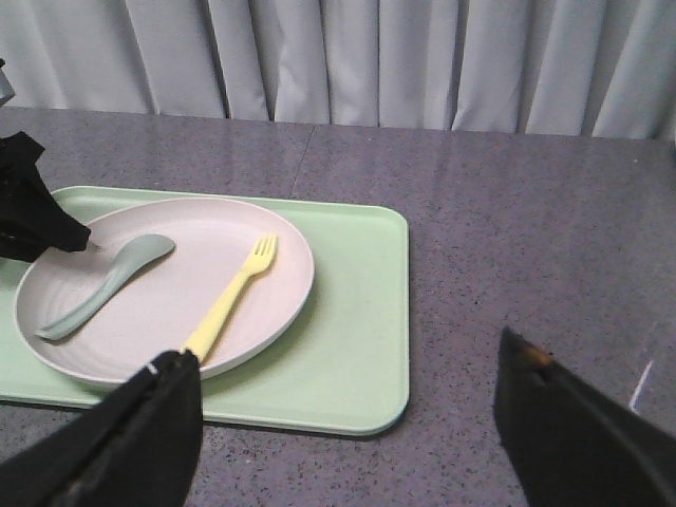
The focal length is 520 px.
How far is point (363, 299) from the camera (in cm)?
43.6
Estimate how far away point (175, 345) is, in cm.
38.9
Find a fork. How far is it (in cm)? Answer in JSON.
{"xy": [201, 342], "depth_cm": 38.0}
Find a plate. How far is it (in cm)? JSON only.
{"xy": [151, 317], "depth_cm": 41.3}
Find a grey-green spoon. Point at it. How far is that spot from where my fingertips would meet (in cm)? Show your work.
Where the fingertips would meet: pixel (347, 384), depth: about 11.7 cm
Grey-green spoon: pixel (142, 250), depth: about 46.0 cm
Ahead = object depth - fingertip depth = 46.0 - 11.7 = 34.3 cm
Right of the fingertips: about -17.3 cm
Down from the fingertips: about -2.4 cm
Total distance = sqrt(ahead^2 + right^2 + down^2) = sqrt(34.3^2 + (-17.3)^2 + (-2.4)^2) = 38.5 cm
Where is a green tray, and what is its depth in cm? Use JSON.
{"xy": [332, 375], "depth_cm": 37.0}
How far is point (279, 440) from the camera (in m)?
0.330
